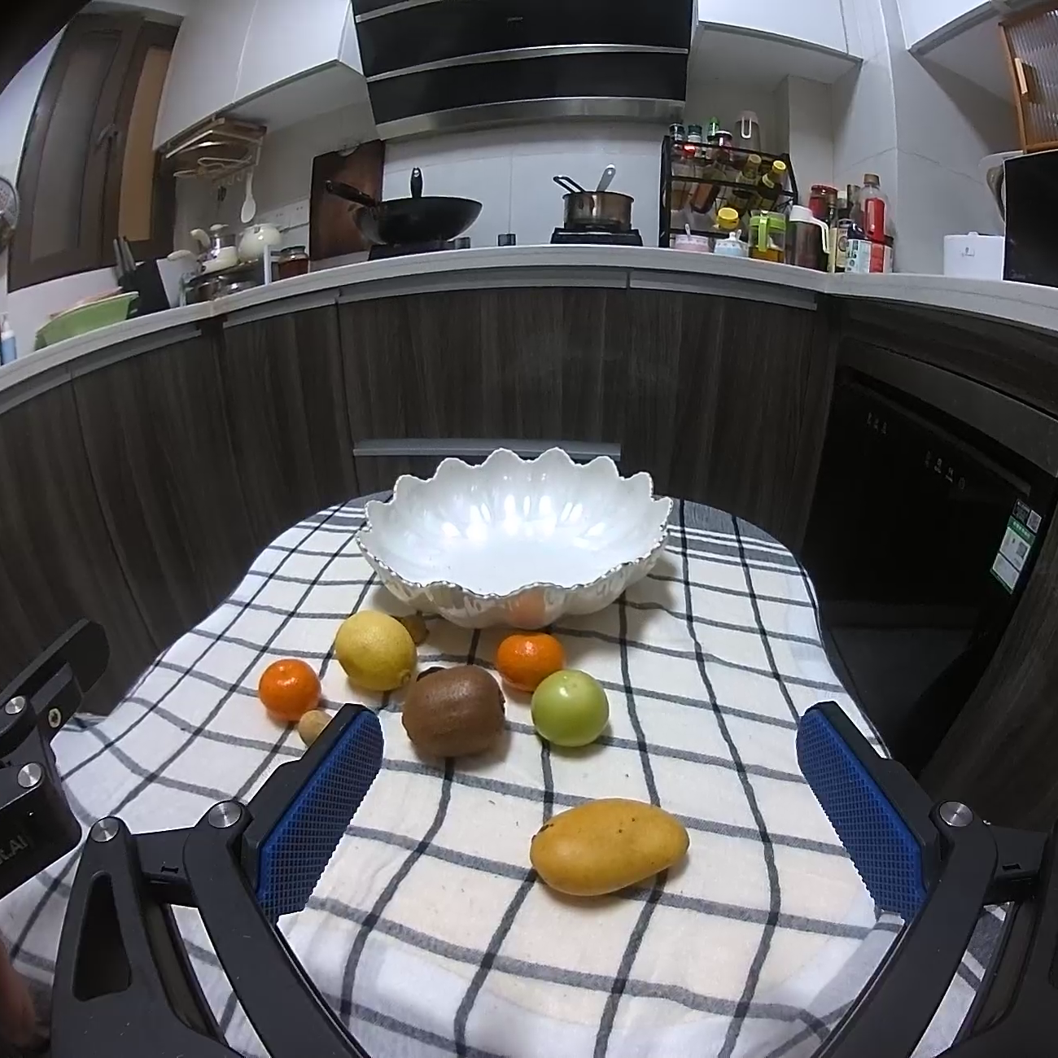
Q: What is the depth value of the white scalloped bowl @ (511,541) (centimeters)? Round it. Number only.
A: 53
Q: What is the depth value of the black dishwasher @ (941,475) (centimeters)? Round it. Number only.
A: 50
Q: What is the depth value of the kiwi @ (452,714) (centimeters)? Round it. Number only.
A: 27
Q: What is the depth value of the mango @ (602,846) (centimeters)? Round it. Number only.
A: 20
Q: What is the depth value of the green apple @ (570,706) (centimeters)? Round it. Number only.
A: 28
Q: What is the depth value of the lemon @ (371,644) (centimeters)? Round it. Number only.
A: 31
